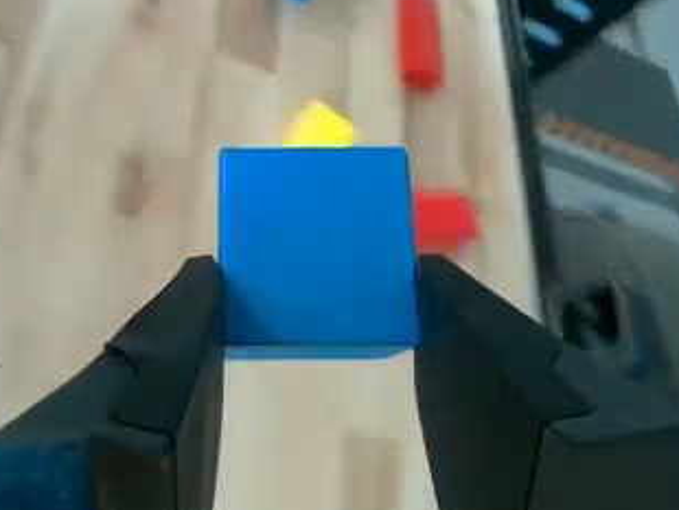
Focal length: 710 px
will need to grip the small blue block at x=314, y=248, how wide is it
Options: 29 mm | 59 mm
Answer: 29 mm
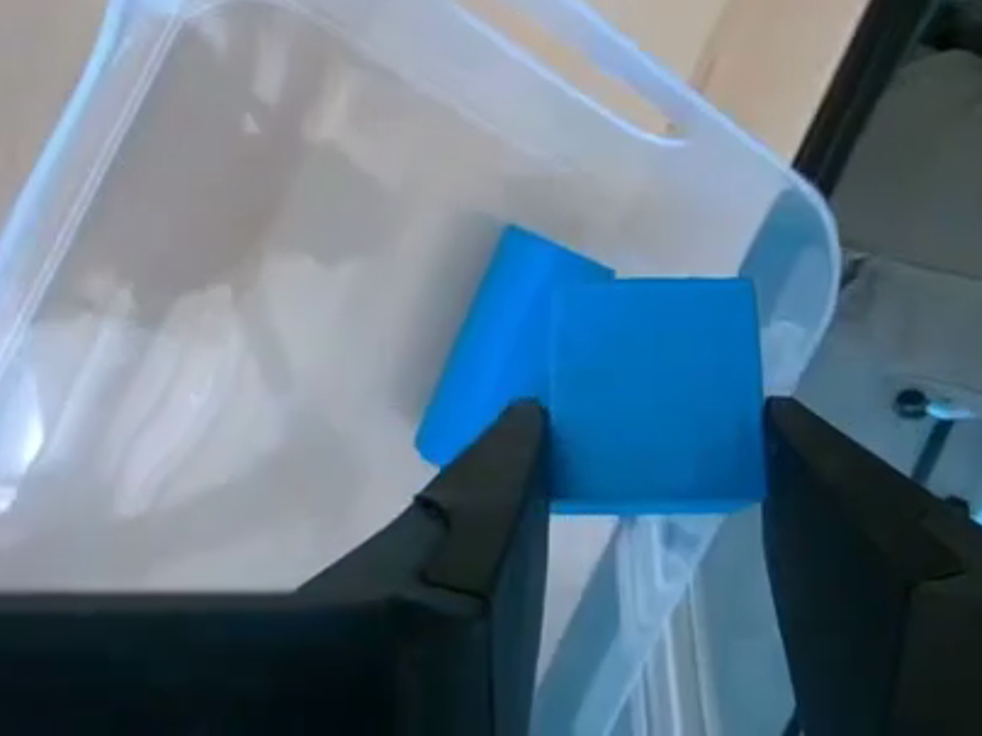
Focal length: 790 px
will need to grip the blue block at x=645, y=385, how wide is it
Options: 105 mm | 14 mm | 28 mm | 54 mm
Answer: 28 mm
